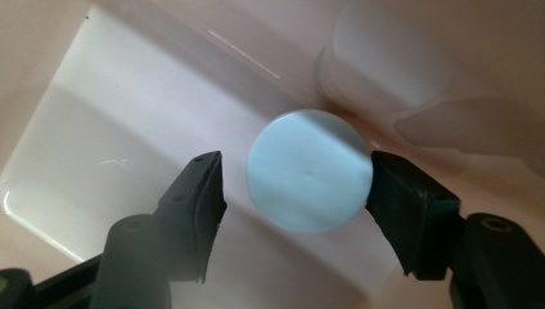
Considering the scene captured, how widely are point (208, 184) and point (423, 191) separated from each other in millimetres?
59

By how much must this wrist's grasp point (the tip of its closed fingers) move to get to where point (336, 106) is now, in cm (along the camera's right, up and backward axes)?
(2.3, 3.0, -2.6)

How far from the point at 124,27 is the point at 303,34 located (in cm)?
9.0

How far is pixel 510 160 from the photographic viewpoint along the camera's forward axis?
137mm

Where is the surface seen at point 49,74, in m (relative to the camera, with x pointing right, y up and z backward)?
(-0.118, 0.042, -0.147)

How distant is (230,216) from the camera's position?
0.491ft

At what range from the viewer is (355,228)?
0.147m

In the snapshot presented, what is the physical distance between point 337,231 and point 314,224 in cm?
5.1

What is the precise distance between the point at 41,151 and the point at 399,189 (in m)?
0.176

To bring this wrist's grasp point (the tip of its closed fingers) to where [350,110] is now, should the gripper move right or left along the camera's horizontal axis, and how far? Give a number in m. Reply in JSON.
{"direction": "right", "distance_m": 0.030}

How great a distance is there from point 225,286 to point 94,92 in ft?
0.412

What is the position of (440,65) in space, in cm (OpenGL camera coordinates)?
(8.1, 4.3, -13.4)

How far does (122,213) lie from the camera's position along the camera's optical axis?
152 millimetres

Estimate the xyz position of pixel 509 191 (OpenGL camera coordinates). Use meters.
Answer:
(0.119, -0.019, -0.139)

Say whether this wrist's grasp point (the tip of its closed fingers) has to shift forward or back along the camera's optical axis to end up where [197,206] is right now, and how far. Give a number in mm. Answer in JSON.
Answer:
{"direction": "back", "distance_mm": 42}

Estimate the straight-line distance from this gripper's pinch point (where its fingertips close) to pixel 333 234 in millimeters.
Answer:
56

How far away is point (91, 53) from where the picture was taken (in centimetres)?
14.1

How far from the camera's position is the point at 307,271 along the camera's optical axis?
0.500 feet

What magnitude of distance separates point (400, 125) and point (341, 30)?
0.179ft

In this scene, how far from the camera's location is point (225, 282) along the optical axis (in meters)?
0.156

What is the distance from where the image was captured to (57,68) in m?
0.146

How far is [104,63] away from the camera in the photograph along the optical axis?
14.2cm
